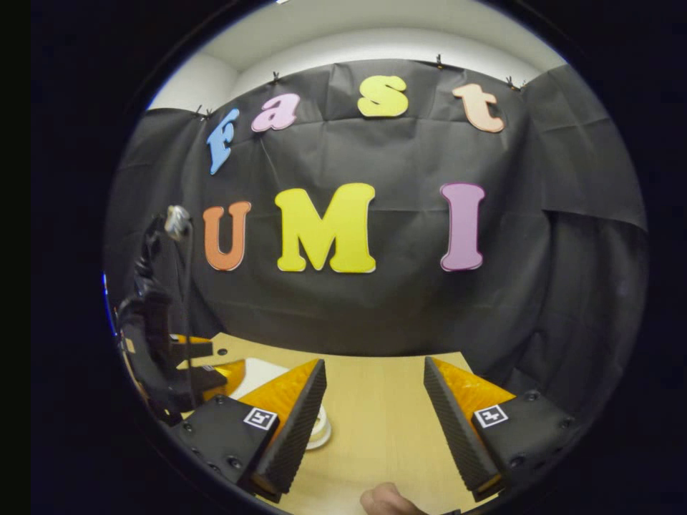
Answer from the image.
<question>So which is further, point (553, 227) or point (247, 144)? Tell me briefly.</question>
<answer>Comparing point (247, 144) and point (553, 227), the more distant object is point (247, 144).</answer>
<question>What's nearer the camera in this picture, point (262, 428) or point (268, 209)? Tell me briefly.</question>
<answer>Measured from the camera, the closer of point (262, 428) and point (268, 209) is point (262, 428).</answer>
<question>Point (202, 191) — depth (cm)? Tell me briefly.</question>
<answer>Point (202, 191) has a depth from the camera of 90.0 centimeters.</answer>
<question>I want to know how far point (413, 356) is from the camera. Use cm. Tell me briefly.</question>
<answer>The distance from the camera to point (413, 356) is 78.9 centimeters.</answer>
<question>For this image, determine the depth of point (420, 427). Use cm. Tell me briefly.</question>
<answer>Along the camera's viewing axis, point (420, 427) is 43.4 centimeters out.</answer>
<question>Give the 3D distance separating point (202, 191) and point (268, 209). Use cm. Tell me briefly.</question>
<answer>Measured point to point, point (202, 191) and point (268, 209) are 40.7 centimeters apart.</answer>
